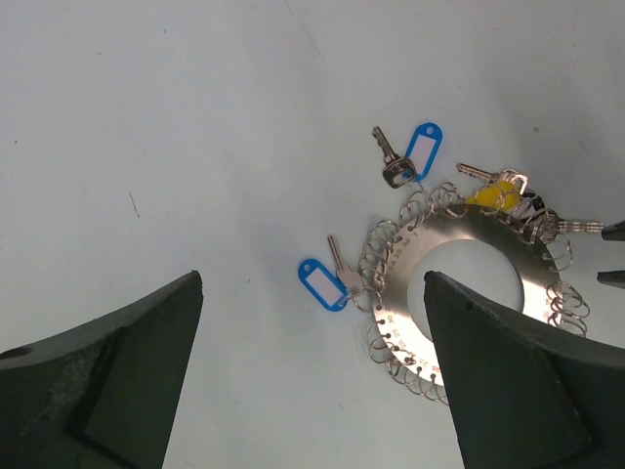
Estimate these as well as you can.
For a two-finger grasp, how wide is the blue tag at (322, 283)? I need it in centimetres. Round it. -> 2 centimetres
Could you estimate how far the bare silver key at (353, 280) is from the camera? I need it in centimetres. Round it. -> 30 centimetres
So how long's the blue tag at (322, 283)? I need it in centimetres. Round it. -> 5 centimetres
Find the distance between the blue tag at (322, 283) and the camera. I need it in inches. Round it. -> 12 inches
